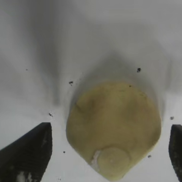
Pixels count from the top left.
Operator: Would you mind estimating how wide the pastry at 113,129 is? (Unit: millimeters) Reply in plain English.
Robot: Probably around 55 mm.
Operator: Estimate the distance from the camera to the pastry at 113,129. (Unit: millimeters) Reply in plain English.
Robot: The depth is 106 mm.
